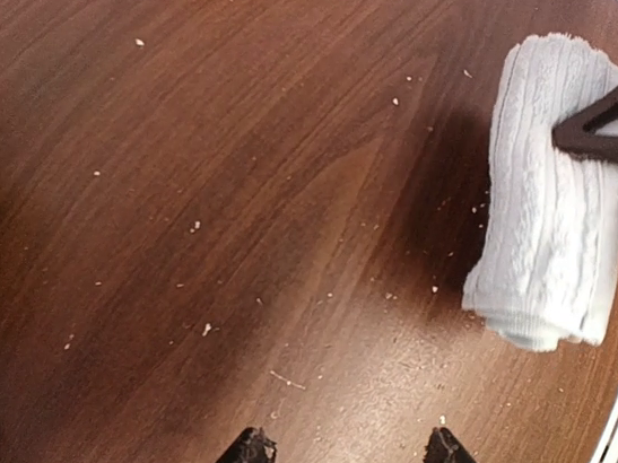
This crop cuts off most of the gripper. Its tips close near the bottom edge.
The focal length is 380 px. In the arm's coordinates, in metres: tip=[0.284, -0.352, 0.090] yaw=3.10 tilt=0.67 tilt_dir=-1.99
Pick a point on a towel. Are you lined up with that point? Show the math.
Towel: pixel (541, 282)
Where the gripper would land, going straight down: (296, 395)
Gap right in the picture ~ 0.083 m
Gap up in the picture ~ 0.048 m
Picture right, in the arm's axes = (cos(yaw), sin(yaw)) = (cos(3.10), sin(3.10)) = (-0.999, 0.042)
Picture up, in the arm's axes = (-sin(yaw), cos(yaw)) = (-0.042, -0.999)
Move = gap right * picture right + gap up * picture up = 0.083 * (-0.999, 0.042) + 0.048 * (-0.042, -0.999) = (-0.085, -0.044) m
New position = tip + move = (0.284, -0.352) + (-0.085, -0.044) = (0.199, -0.396) m
Distance to move = sqrt((-0.085)**2 + (-0.044)**2) = 0.096 m
Lined up (within 0.02 m)? 0.096 >= 0.02, so no
